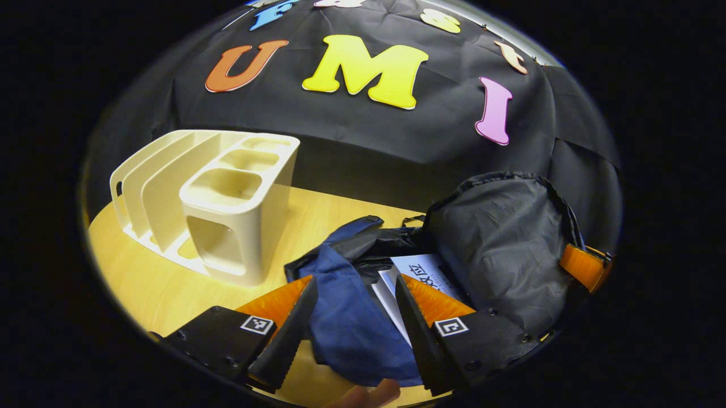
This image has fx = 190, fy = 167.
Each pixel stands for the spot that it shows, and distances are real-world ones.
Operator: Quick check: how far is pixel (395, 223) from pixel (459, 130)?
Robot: It's about 38.1 cm.
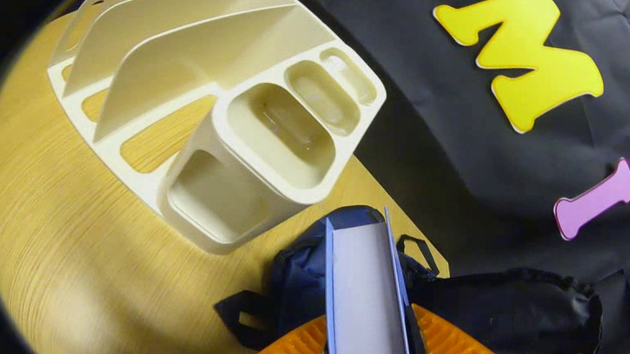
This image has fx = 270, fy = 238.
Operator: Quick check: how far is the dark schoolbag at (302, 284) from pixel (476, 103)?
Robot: It's about 48.3 cm.
